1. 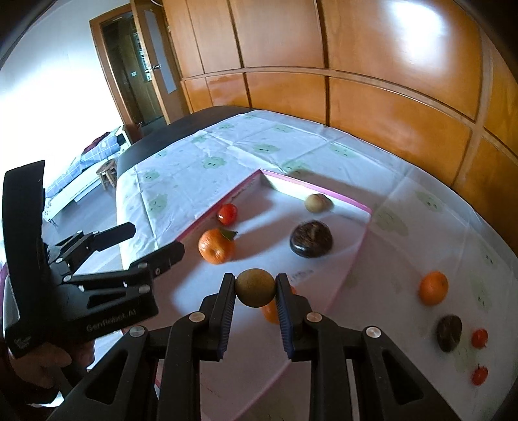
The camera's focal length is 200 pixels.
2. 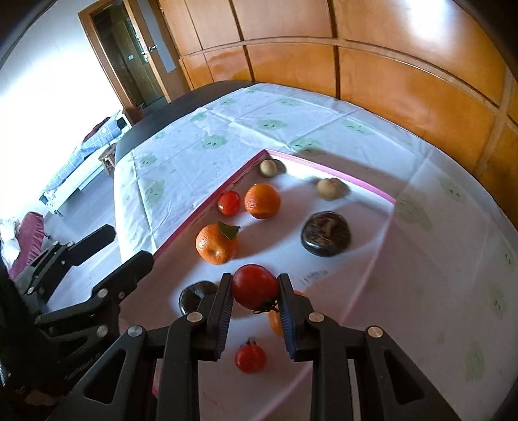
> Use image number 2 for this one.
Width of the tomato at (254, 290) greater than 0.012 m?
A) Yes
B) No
A)
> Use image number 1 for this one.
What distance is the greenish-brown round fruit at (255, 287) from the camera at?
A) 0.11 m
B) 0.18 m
A)
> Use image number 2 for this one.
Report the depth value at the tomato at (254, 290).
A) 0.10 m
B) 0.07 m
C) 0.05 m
A)
